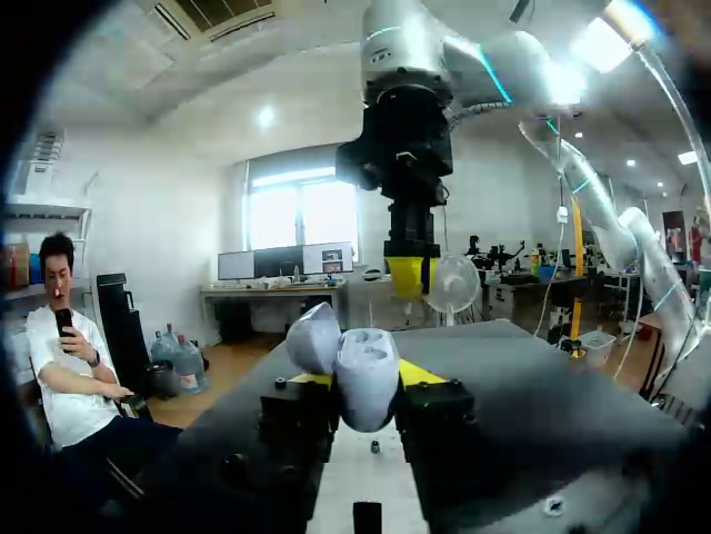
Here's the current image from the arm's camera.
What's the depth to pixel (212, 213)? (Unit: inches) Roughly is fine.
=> 102 in
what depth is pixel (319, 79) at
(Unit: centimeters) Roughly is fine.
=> 156 cm
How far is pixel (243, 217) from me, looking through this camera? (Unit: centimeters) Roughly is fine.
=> 296 cm
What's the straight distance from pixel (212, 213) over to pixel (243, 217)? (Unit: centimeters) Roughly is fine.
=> 48 cm
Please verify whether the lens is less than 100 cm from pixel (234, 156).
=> No
